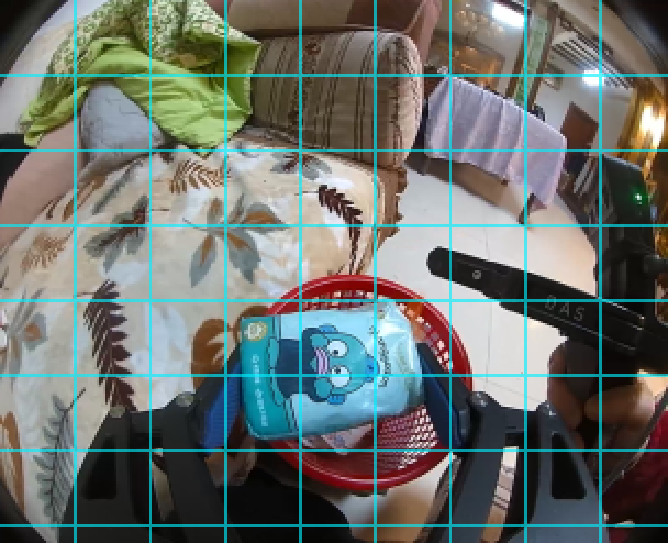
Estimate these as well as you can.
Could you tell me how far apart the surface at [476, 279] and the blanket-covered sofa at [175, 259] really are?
29.6 centimetres
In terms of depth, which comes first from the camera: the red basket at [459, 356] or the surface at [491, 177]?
The red basket at [459, 356]
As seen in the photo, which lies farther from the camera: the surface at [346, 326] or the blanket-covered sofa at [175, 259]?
The blanket-covered sofa at [175, 259]
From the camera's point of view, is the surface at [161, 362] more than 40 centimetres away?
No
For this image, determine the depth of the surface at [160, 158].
45.7 centimetres
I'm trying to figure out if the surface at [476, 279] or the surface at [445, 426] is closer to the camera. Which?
The surface at [445, 426]
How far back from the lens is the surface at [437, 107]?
127.2 centimetres
